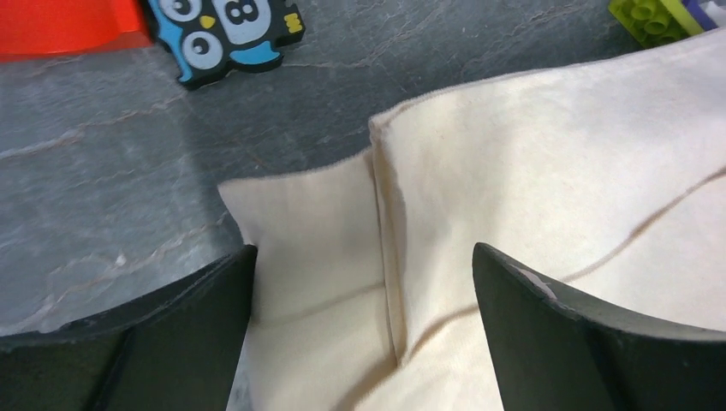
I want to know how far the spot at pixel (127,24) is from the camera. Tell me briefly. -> About 16.4 cm.
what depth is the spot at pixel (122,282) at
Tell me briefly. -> The camera is 19.7 cm from the spot at pixel (122,282).
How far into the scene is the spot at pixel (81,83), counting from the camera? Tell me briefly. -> The depth is 18.1 cm.
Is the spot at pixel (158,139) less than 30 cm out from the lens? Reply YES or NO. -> YES.
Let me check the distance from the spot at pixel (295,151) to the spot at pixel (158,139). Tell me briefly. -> Looks like 7.2 cm.
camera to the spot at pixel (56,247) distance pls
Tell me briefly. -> Estimated at 18.7 cm.
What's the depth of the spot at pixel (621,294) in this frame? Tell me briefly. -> I'd estimate 20.5 cm.
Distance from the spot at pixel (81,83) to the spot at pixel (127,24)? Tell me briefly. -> About 4.3 cm apart.
